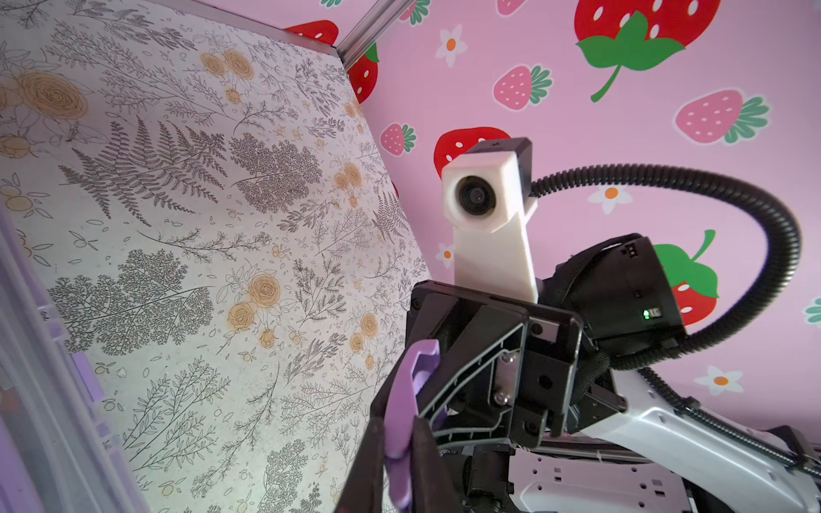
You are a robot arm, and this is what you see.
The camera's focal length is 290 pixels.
Input: The small purple latch clip at (420, 362): still ahead of the fingertips after they advance 5.8 centimetres in the direction they face? True or false?
Output: False.
Input: how far to strafe and how far to raise or lower to aim at the small purple latch clip at (420, 362)
Round it.
Output: 1 centimetre to the right / 0 centimetres up.
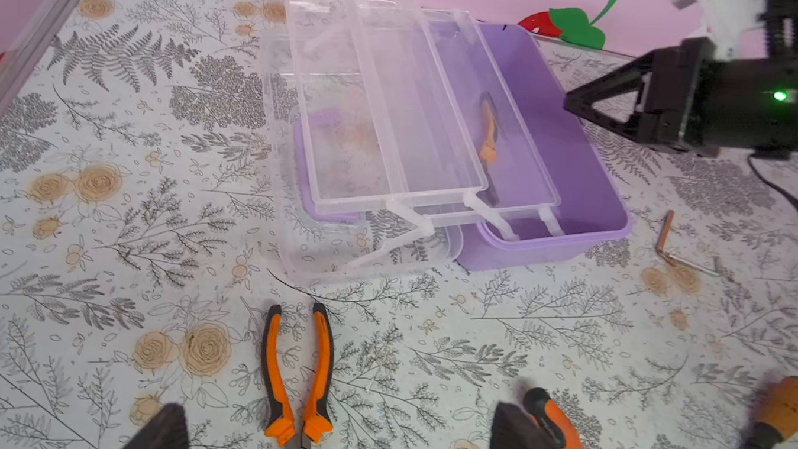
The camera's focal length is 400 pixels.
Input: The orange pliers at (316, 421): still ahead of the fingertips after they advance 22 centimetres in the direction they face? True or false?
Output: False.
